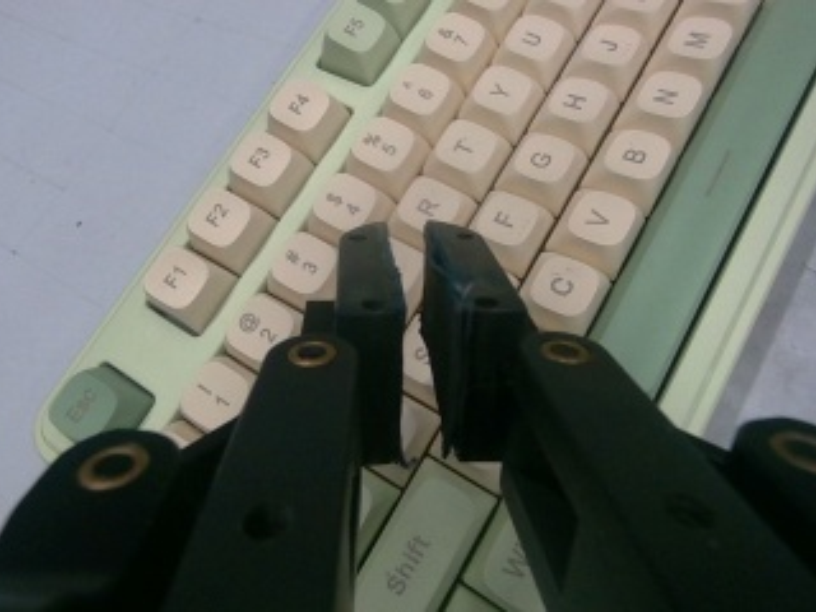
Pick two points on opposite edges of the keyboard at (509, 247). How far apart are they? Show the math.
Real span ≈ 13.8 cm
Endpoints: (251, 122), (735, 357)
Span in the image = √((735 - 251)² + (357 - 122)²) = 538 px
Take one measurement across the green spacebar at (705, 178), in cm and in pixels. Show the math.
Real span ≈ 1.7 cm
Endpoints: (679, 165), (750, 200)
Span in the image = √((750 - 679)² + (200 - 165)²) = 79 px
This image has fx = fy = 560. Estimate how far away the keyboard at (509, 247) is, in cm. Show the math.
Distance = focal length × real span / span in the image = 560 × 13.8 / 538 = 14.4 cm
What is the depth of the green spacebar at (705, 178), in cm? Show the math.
Distance = focal length × real span / span in the image = 560 × 1.7 / 79 = 12.1 cm
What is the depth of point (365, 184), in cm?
14.0
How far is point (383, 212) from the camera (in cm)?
14.1
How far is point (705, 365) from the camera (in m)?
0.120
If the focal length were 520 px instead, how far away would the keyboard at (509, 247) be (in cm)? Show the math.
Distance = focal length × real span / span in the image = 520 × 13.8 / 538 = 13.3 cm
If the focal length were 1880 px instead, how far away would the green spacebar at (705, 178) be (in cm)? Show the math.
Distance = focal length × real span / span in the image = 1880 × 1.7 / 79 = 40.5 cm
